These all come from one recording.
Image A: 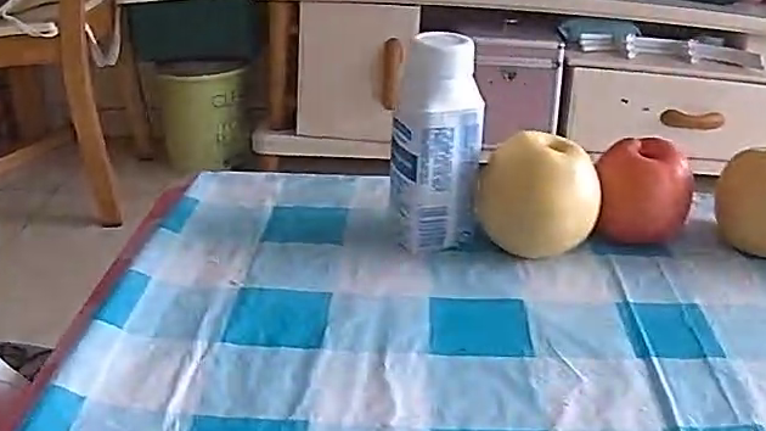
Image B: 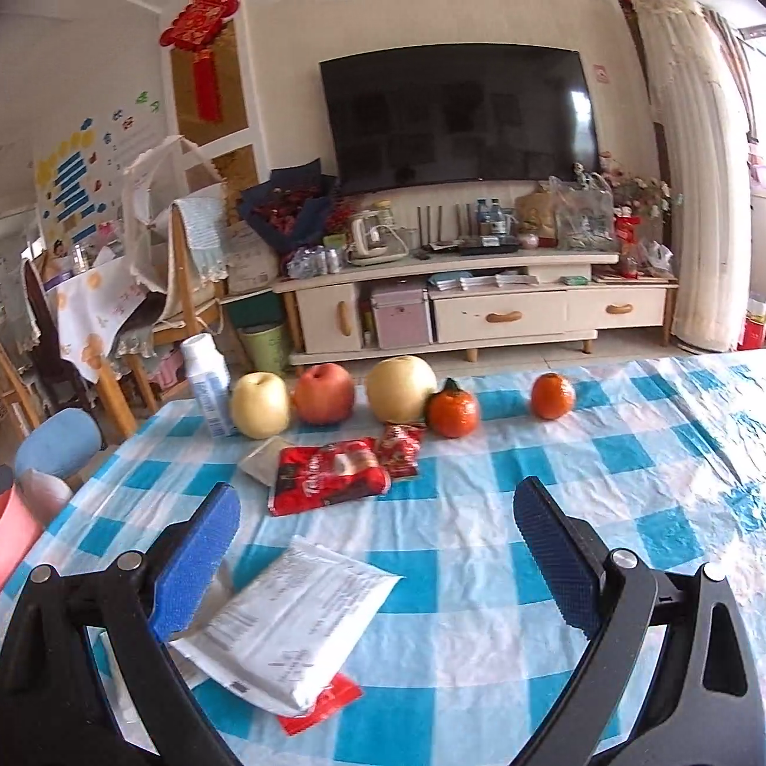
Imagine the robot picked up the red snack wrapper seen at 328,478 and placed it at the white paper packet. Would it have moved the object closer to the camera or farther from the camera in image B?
closer

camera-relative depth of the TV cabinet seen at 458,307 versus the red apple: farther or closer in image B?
farther

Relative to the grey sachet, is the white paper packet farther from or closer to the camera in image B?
closer

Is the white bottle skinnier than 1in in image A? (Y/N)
N

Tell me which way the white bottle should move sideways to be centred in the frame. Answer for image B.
right

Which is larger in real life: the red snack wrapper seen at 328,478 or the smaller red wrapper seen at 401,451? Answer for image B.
red snack wrapper

